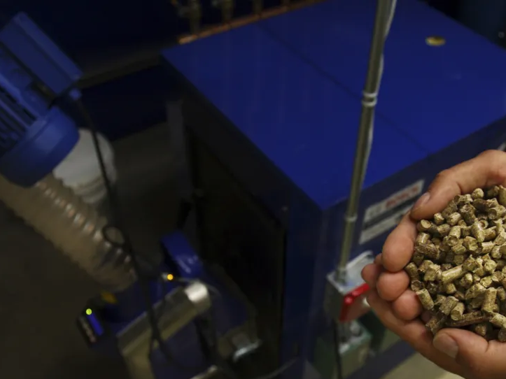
Question: depth of the white bucket at (87, 168)
Answer: Roughly 2.58 meters.

Question: Planning a pinch grasp on the white bucket at (87, 168): how wide is it?
Answer: roughly 0.25 meters

